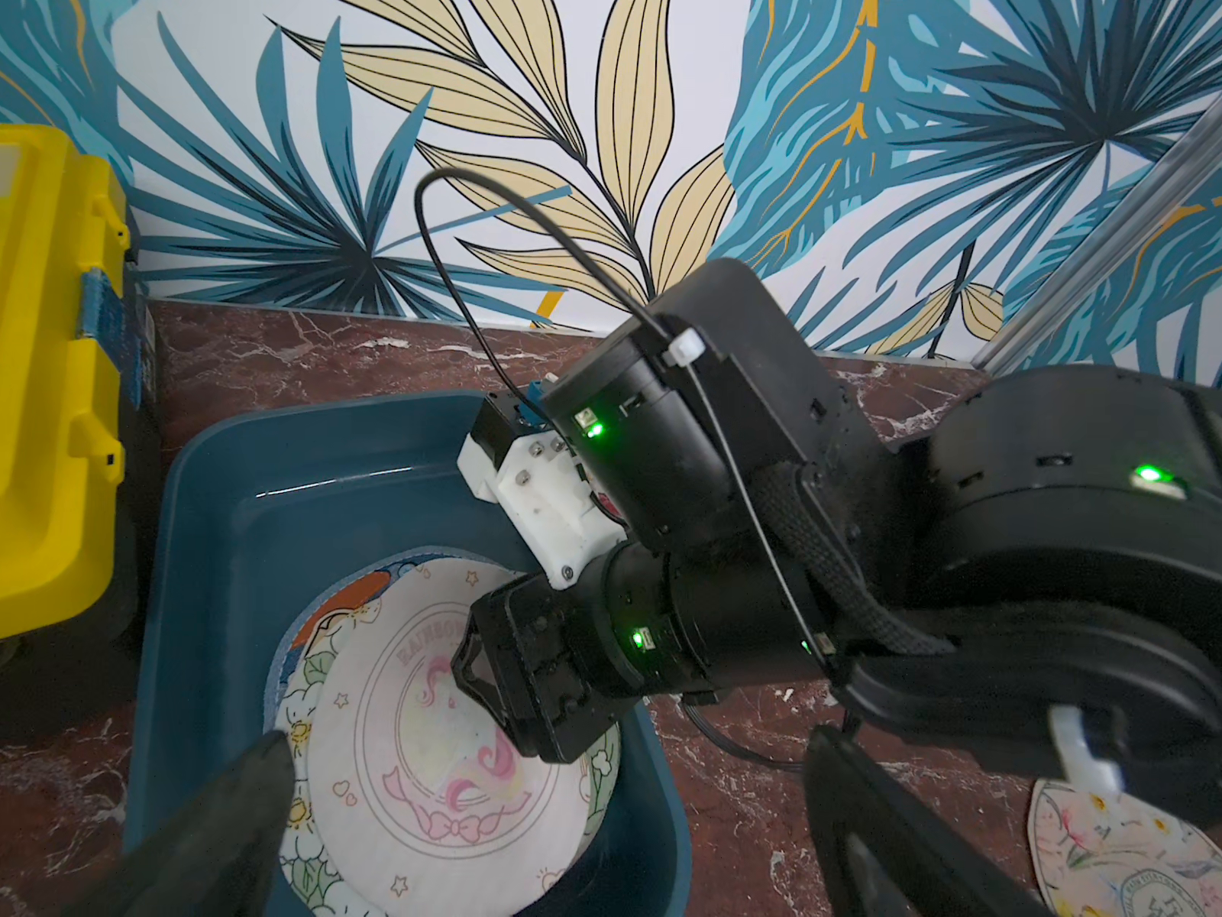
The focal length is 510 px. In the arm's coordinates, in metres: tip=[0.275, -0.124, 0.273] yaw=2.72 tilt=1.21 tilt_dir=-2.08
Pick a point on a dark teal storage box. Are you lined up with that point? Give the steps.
Dark teal storage box: at (211, 555)
Going straight down, the gripper lands at: (445, 879)
Offset right in the image ≈ -0.182 m
Offset up in the image ≈ 0.163 m
Image right, in the arm's axes = (cos(yaw), sin(yaw)) = (cos(2.72), sin(2.72)) = (-0.912, 0.409)
Image up, in the arm's axes = (-sin(yaw), cos(yaw)) = (-0.409, -0.912)
Move = offset right × image right + offset up × image up = -0.182 × (-0.912, 0.409) + 0.163 × (-0.409, -0.912) = (0.099, -0.223) m
Goal = tip + move = (0.275, -0.124) + (0.099, -0.223) = (0.374, -0.347) m
Length of the move = √(0.099² + (-0.223)²) = 0.244 m
Lined up (within 0.02 m)? 0.244 ≥ 0.02, so no
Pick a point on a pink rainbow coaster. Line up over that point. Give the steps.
Pink rainbow coaster: at (418, 761)
Going straight down, the gripper lands at: (445, 879)
Offset right in the image ≈ -0.023 m
Offset up in the image ≈ 0.051 m
Image right, in the arm's axes = (cos(yaw), sin(yaw)) = (cos(2.72), sin(2.72)) = (-0.912, 0.409)
Image up, in the arm's axes = (-sin(yaw), cos(yaw)) = (-0.409, -0.912)
Move = offset right × image right + offset up × image up = -0.023 × (-0.912, 0.409) + 0.051 × (-0.409, -0.912) = (0.000, -0.056) m
Goal = tip + move = (0.275, -0.124) + (0.000, -0.056) = (0.275, -0.180) m
Length of the move = √(0.000² + (-0.056)²) = 0.056 m
Lined up before the move (within 0.02 m)? 0.056 ≥ 0.02, so no
